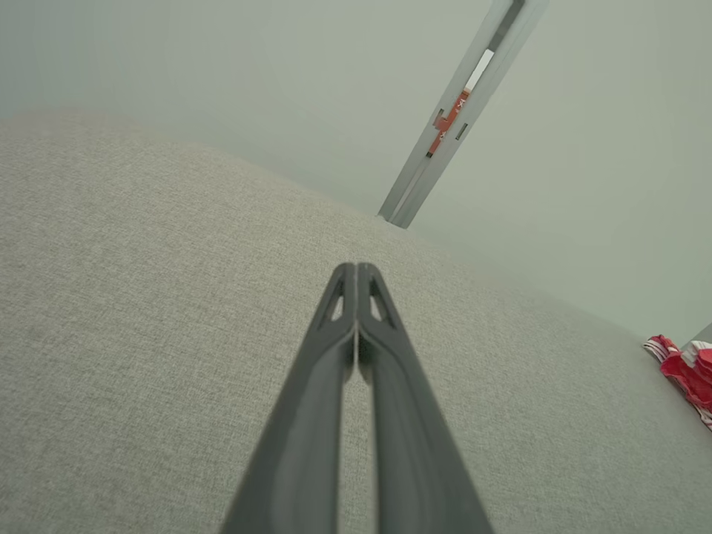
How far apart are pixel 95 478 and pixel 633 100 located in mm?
939

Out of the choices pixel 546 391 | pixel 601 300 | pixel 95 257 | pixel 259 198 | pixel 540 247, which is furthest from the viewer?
pixel 601 300

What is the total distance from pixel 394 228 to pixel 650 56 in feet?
2.009

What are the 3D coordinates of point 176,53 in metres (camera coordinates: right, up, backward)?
(-0.341, 0.408, -0.652)

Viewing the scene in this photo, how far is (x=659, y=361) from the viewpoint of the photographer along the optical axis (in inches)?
21.78

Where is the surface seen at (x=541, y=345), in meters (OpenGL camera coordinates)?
(0.203, -0.086, -0.404)

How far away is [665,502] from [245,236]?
427 millimetres

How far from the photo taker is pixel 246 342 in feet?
0.786

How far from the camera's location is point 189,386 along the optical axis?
0.203 meters

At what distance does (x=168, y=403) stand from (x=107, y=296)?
8.3 centimetres

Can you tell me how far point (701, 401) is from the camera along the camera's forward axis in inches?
18.53

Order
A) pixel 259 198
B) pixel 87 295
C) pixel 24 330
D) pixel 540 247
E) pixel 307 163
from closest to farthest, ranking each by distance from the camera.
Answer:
pixel 24 330 → pixel 87 295 → pixel 259 198 → pixel 307 163 → pixel 540 247

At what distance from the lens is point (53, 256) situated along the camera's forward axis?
224 millimetres

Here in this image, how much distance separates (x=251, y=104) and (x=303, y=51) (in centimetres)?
14.4

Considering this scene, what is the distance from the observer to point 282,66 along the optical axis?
66.8 cm

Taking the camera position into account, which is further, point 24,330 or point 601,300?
point 601,300

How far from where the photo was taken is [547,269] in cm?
91.0

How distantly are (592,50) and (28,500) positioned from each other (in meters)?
0.902

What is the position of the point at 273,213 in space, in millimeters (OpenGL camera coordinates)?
(-87, 57, -375)

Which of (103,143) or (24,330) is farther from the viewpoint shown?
(103,143)

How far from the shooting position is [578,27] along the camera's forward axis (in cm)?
62.1

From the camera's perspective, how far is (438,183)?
0.787 meters

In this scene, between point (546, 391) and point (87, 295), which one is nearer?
point (87, 295)
